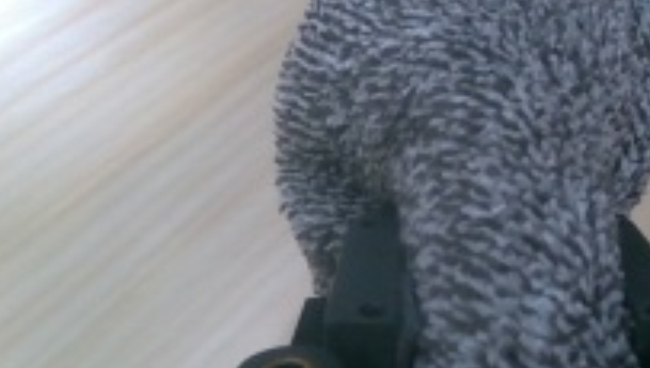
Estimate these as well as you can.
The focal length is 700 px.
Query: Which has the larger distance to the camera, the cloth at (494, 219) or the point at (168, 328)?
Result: The more distant is the point at (168, 328).
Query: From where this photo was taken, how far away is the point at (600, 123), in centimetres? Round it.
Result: The depth is 8 centimetres.
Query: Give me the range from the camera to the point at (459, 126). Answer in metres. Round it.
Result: 0.08 metres, roughly.
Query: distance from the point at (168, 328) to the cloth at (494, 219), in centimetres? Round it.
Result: Estimated: 12 centimetres.
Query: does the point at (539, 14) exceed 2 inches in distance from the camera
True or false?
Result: True
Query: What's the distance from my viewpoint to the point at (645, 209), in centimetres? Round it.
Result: Roughly 19 centimetres from the viewpoint.
